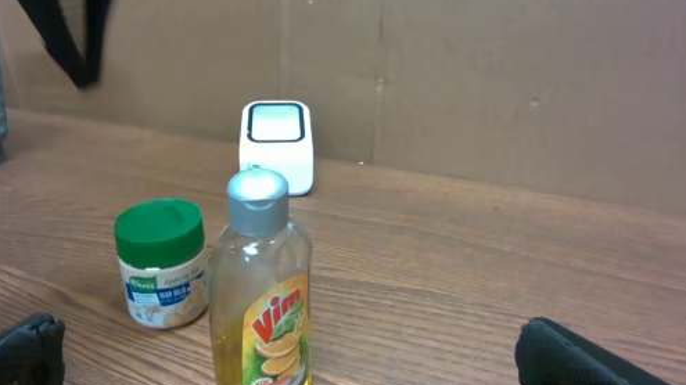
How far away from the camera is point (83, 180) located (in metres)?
0.571

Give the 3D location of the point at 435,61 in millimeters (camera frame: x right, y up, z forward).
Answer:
(116, 166, 574)

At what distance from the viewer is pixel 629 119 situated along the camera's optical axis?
1.751 ft

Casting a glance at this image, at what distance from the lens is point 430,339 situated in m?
0.358

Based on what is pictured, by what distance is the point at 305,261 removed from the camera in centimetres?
24.6

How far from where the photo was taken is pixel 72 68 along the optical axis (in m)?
0.226

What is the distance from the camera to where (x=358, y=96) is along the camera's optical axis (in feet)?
2.051

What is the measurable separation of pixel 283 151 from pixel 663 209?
17.94 inches

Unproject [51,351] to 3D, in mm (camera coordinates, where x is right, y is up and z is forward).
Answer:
(-59, -33, 88)

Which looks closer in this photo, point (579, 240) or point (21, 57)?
point (579, 240)

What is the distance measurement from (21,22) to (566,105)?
92.6 centimetres

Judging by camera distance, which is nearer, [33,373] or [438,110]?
[33,373]

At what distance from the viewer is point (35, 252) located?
1.391 feet

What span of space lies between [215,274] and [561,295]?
0.318 meters

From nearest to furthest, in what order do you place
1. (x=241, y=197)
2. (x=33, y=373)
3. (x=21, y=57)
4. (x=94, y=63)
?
(x=33, y=373) < (x=241, y=197) < (x=94, y=63) < (x=21, y=57)

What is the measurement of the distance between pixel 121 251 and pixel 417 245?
286mm

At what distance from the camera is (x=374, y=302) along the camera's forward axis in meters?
0.392

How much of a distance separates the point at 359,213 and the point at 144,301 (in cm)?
26.5

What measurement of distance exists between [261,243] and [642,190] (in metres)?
0.520

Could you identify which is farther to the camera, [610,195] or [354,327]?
[610,195]

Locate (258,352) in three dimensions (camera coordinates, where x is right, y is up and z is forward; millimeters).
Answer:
(-46, -87, 245)

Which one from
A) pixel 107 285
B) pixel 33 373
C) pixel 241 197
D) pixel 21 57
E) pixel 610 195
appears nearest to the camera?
pixel 33 373

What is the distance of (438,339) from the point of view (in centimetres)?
35.9
